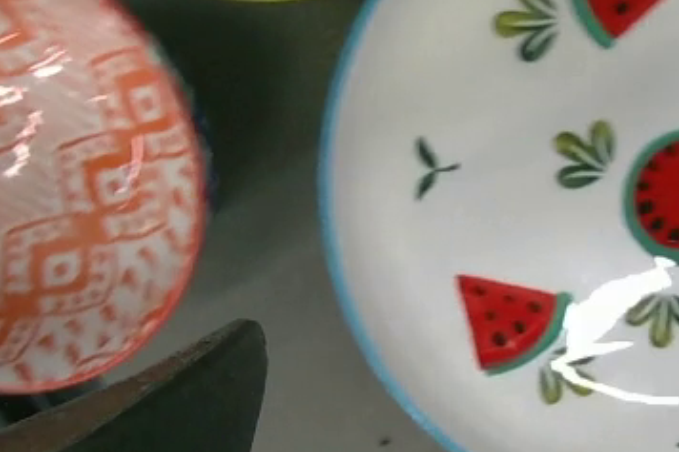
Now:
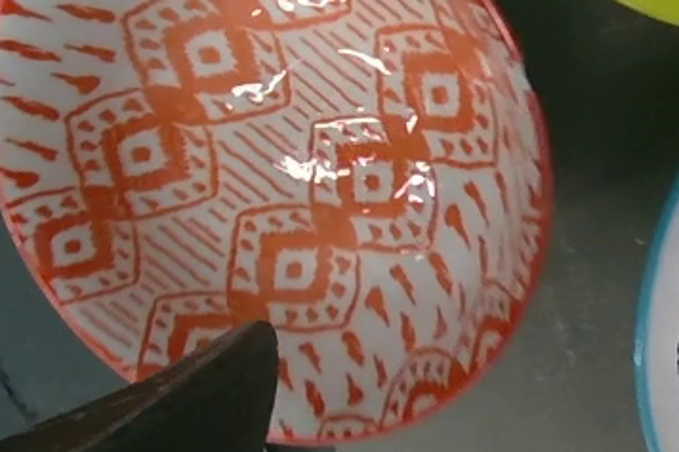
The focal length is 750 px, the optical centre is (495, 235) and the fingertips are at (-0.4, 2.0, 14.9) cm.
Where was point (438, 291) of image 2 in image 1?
[173, 257]
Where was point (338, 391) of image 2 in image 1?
[92, 343]
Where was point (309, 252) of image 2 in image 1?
[73, 253]
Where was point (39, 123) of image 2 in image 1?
out of view
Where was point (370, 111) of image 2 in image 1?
[101, 129]
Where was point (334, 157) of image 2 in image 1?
[80, 172]
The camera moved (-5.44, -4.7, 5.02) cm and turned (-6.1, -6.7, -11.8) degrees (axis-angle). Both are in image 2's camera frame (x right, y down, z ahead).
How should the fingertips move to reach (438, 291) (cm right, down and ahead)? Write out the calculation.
In image 1: (173, 257)
Lens distortion: small
Without the rotation = (173, 257) rotated by (6.1, 6.7, 11.8) degrees = (280, 123)
Parallax in y = 123 - 291 = -168 px
Pixels from centre = 123 - 235 = -112 px
Depth = (focal length * move down - pixels from centre * move ahead) / parallax = (750 * (-4.7) - (-112) * 5.02) / (-168) = (-3525 - (-562.24)) / (-168) = -2962.76 / (-168) = 17.6 cm
Right of the camera = (x - centre x) * depth / focal length = (438 - 495) * 17.6 / 750 = -1.3 cm
Down from the camera = (y - centre y) * depth / focal length = (291 - 235) * 17.6 / 750 = 1.3 cm
Offset = (right, down, depth) - fingertips = (-1.3, 1.3, 17.6) - (-0.4, 2.0, 14.9) = (-0.9, -0.7, 2.7) cm
Between the fingers? no
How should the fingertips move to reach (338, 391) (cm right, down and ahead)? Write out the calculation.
In image 1: (92, 343)
Lens distortion: small
Without the rotation = (92, 343) rotated by (6.1, 6.7, 11.8) degrees = (195, 188)
Parallax in y = 188 - 391 = -203 px
Pixels from centre = 188 - 235 = -47 px
Depth = (focal length * move down - pixels from centre * move ahead) / parallax = (750 * (-4.7) - (-47) * 5.02) / (-203) = (-3525 - (-235.94)) / (-203) = -3289.06 / (-203) = 16.2 cm
Right of the camera = (x - centre x) * depth / focal length = (338 - 495) * 16.2 / 750 = -3.4 cm
Down from the camera = (y - centre y) * depth / focal length = (391 - 235) * 16.2 / 750 = 3.4 cm
Offset = (right, down, depth) - fingertips = (-3.4, 3.4, 16.2) - (-0.4, 2.0, 14.9) = (-3.0, 1.4, 1.3) cm
Between the fingers? no
